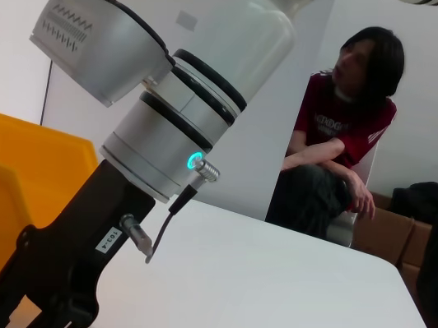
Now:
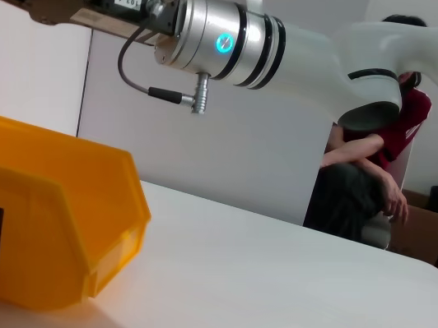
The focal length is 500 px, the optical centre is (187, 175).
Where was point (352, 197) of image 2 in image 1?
[317, 197]
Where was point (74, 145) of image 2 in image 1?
[34, 131]
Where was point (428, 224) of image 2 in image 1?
[390, 225]
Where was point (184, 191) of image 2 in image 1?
hidden
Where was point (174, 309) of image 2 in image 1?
[131, 299]
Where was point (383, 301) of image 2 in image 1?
[338, 295]
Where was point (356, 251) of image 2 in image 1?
[316, 246]
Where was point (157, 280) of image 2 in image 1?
[116, 271]
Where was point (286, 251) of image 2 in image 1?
[247, 245]
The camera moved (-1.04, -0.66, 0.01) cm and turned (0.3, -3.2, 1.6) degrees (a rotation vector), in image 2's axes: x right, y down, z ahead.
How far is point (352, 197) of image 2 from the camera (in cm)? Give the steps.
In image 1: (317, 197)
Lens distortion: small
Without the rotation = (317, 197) rotated by (-0.3, 3.2, -1.6) degrees = (348, 196)
Shift in x = 348 - 352 = -4 px, too small to triangulate
Estimated depth ≈ 179.4 cm
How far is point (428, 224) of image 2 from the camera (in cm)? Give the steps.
In image 1: (390, 225)
Lens distortion: small
Without the rotation = (390, 225) rotated by (-0.3, 3.2, -1.6) degrees = (425, 223)
Shift in x = 425 - 428 = -3 px, too small to triangulate
Estimated depth ≈ 249.8 cm
